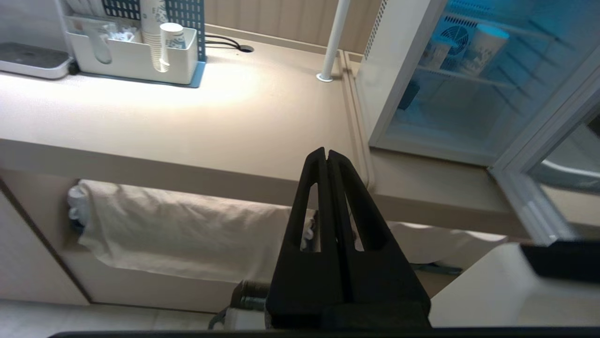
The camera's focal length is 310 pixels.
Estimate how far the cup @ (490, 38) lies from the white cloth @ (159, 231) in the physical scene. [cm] 103.9 cm
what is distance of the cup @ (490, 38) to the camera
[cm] 66.9 cm
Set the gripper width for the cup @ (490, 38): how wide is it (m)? 0.060 m
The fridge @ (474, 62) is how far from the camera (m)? 0.711 m
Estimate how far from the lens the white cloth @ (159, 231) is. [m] 0.970 m
